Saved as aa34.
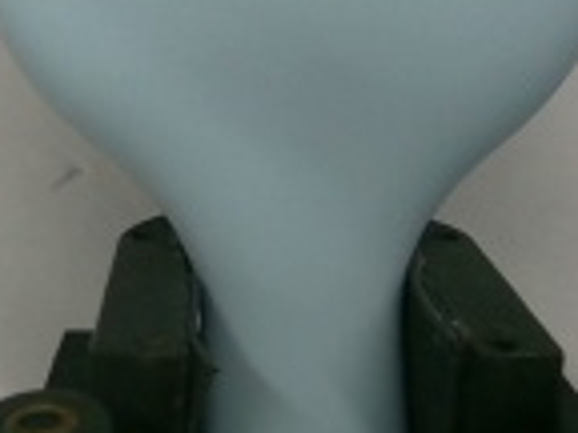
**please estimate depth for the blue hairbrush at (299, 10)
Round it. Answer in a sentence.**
The camera sees the blue hairbrush at (299, 10) at a depth of 3 inches.

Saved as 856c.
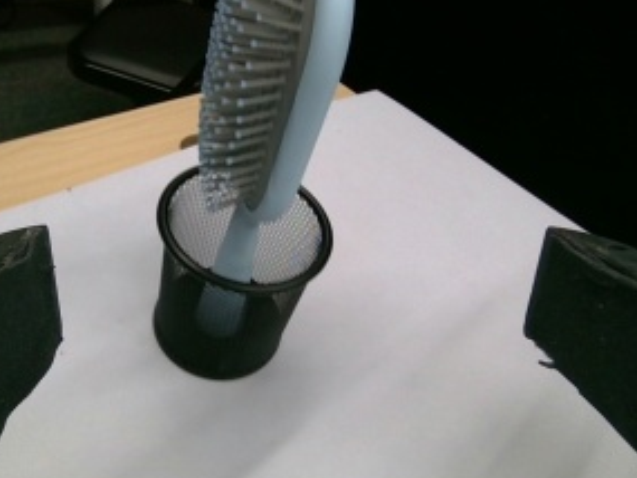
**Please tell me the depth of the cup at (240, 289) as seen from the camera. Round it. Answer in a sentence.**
From where the picture was taken, the cup at (240, 289) is about 9 inches away.

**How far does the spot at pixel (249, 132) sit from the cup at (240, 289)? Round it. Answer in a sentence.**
The direct distance between the cup at (240, 289) and the spot at pixel (249, 132) works out to 3 inches.

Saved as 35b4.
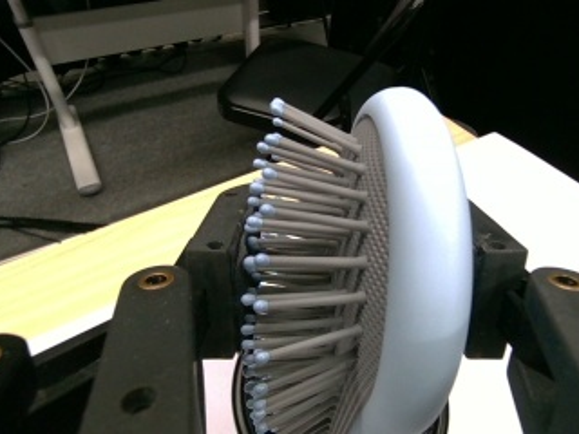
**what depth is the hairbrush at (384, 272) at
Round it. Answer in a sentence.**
The photo places the hairbrush at (384, 272) at a depth of 3 inches.

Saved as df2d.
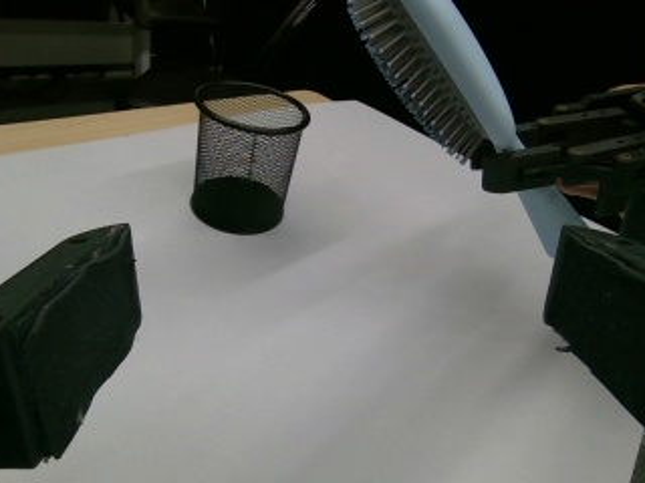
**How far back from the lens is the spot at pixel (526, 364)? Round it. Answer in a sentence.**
The z-distance from the camera to the spot at pixel (526, 364) is 13 inches.

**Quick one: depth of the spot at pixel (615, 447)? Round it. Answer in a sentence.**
In camera coordinates, the spot at pixel (615, 447) has a depth of 11 inches.

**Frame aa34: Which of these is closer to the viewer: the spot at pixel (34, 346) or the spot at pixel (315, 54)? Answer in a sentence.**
In the depth comparison of the spot at pixel (34, 346) and the spot at pixel (315, 54), the closer one is the spot at pixel (315, 54).

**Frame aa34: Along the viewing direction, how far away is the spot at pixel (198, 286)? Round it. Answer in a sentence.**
By my estimate, the spot at pixel (198, 286) is 3 inches from the camera.

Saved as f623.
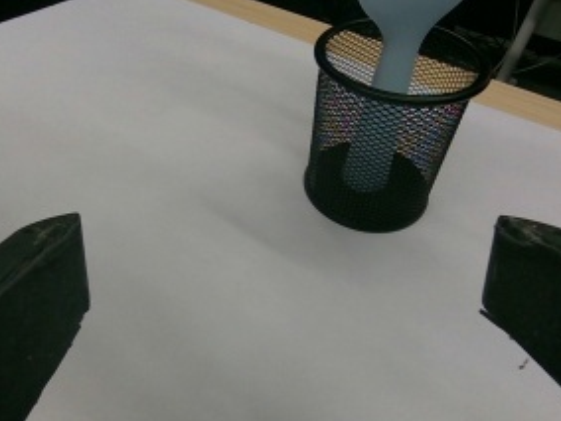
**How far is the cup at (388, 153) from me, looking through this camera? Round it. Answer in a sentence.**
The cup at (388, 153) appears at a camera distance of 9 inches.

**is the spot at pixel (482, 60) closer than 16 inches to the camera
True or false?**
true

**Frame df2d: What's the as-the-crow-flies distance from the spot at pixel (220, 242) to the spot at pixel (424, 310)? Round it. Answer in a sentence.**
Measured in 3D, the distance from the spot at pixel (220, 242) to the spot at pixel (424, 310) is 7 inches.

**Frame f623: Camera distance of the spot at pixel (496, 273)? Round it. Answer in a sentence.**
The spot at pixel (496, 273) is at a depth of 3 inches.

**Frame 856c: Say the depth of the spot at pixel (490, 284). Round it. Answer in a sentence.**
The spot at pixel (490, 284) lies at roughly 17 inches from the camera.

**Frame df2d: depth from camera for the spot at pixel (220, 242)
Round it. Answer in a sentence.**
The spot at pixel (220, 242) lies at roughly 14 inches from the camera.

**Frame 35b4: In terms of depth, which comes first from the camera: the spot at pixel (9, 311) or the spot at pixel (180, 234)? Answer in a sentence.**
Checking the spot at pixel (9, 311) against the spot at pixel (180, 234), the one with less depth is the spot at pixel (9, 311).

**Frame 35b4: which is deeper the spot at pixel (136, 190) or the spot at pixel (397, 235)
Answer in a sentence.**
Of the pair the spot at pixel (136, 190) and the spot at pixel (397, 235), the one farther out is the spot at pixel (136, 190).

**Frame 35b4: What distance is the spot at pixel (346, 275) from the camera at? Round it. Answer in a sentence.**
Along the camera's viewing axis, the spot at pixel (346, 275) is 3 inches out.

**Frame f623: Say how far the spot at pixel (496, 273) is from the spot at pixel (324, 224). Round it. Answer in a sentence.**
The estimated distance from the spot at pixel (324, 224) to the spot at pixel (496, 273) is 7 inches.

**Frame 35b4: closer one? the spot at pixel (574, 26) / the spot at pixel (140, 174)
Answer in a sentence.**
Of the spot at pixel (574, 26) and the spot at pixel (140, 174), the lower depth value goes to the spot at pixel (574, 26).

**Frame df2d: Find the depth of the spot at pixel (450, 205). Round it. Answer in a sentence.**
The z-distance from the camera to the spot at pixel (450, 205) is 20 inches.

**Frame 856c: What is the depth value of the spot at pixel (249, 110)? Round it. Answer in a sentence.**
Seen from the camera, the spot at pixel (249, 110) lies at a depth of 7 inches.

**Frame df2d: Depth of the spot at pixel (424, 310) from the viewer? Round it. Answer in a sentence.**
Along the camera's viewing axis, the spot at pixel (424, 310) is 14 inches out.

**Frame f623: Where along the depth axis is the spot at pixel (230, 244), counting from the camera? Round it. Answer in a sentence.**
Looking through the camera, the spot at pixel (230, 244) is about 10 inches away.

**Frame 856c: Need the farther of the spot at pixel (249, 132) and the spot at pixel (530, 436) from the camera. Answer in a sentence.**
Checking the spot at pixel (249, 132) against the spot at pixel (530, 436), the farther from the camera turns out to be the spot at pixel (530, 436).

